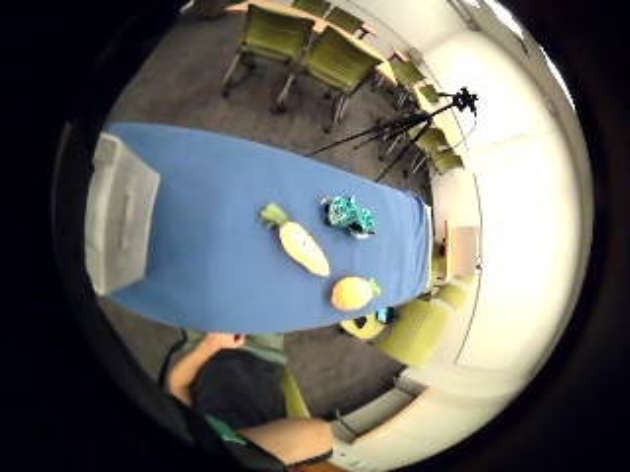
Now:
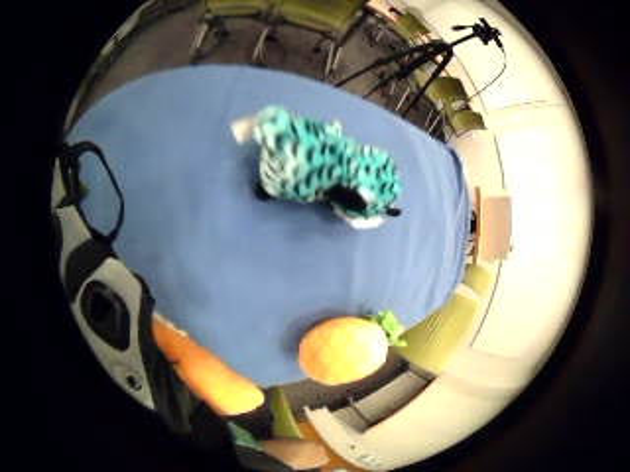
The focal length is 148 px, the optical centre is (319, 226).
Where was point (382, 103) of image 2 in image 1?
[377, 146]
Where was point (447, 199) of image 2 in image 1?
[408, 228]
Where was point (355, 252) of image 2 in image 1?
[354, 251]
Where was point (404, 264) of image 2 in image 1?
[378, 261]
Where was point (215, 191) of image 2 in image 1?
[308, 222]
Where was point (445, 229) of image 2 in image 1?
[406, 246]
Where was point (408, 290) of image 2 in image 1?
[381, 276]
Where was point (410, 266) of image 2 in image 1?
[381, 263]
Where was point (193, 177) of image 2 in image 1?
[300, 215]
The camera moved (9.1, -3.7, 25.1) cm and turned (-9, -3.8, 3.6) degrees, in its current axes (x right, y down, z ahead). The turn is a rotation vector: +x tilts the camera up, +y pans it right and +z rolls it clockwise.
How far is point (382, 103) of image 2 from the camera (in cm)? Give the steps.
Same point in image 1: (377, 146)
Lens distortion: too large to triangulate
Depth ≈ 121.2 cm
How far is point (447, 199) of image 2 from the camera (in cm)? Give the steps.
Same point in image 1: (408, 228)
Lens distortion: too large to triangulate
Depth ≈ 31.1 cm
